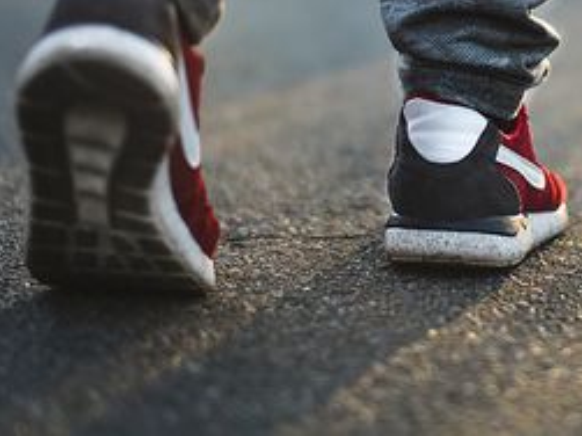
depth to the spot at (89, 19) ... 1.21 m
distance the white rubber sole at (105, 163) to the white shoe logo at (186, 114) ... 0.09 m
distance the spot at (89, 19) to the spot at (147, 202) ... 0.12 m
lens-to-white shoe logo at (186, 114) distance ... 1.31 m
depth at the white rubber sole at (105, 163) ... 1.22 m
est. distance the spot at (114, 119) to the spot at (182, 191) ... 0.09 m
